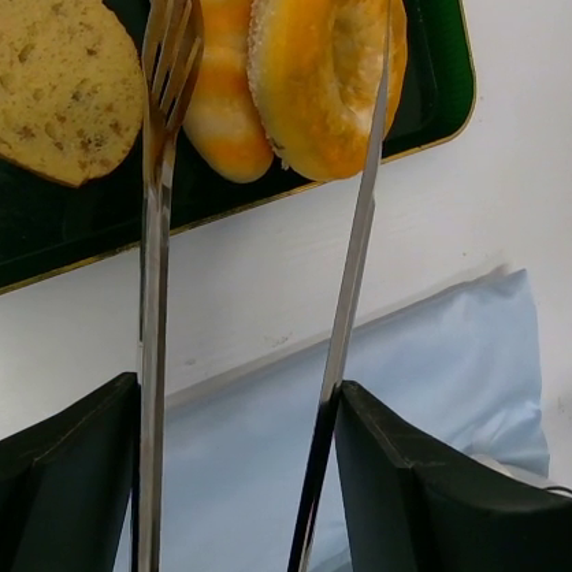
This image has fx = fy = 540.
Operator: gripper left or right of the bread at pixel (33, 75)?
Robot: Right
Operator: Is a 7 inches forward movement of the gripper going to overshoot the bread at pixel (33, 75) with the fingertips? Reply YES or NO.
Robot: YES
